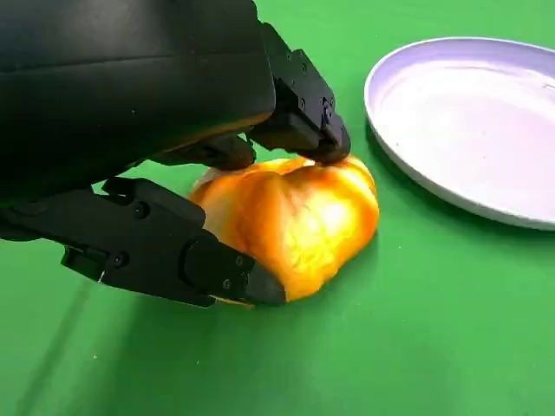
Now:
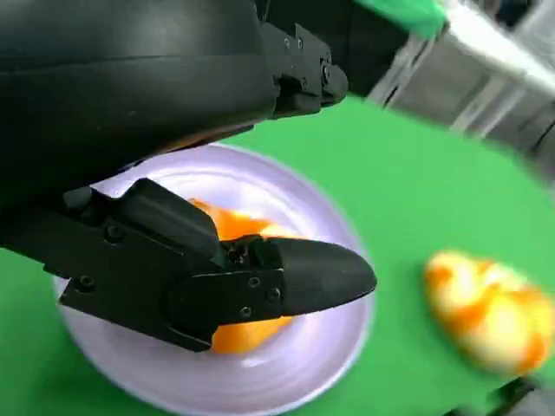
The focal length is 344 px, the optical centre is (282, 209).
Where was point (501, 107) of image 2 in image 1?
out of view
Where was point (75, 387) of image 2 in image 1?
[409, 217]
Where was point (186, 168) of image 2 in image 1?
[430, 64]
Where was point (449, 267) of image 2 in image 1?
out of view
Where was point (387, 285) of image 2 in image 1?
out of view
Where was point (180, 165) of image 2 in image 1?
[426, 62]
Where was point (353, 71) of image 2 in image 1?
out of view
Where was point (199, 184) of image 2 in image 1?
[444, 76]
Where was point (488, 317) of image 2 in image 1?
out of view
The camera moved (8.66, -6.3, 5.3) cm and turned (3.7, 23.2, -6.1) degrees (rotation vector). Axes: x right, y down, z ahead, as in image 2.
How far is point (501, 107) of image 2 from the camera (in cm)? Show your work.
Same point in image 1: out of view, so can't triangulate
Depth by eye ≈ 221.8 cm
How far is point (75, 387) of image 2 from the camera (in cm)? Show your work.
Same point in image 1: (409, 217)
Lens distortion: small
With the camera's turn undone = (409, 217) rotated by (-3.7, -23.2, 6.1) degrees = (262, 244)
Parallax in x = 262 - 75 = 187 px
Pixels from centre = 262 - 282 = -20 px
Depth = (focal length * move right - pixels from centre * move ahead) / parallax = (344 * 8.66 - (-20) * 5.3) / 187 = (2979.04 - (-106)) / 187 = 3085.04 / 187 = 16.5 cm
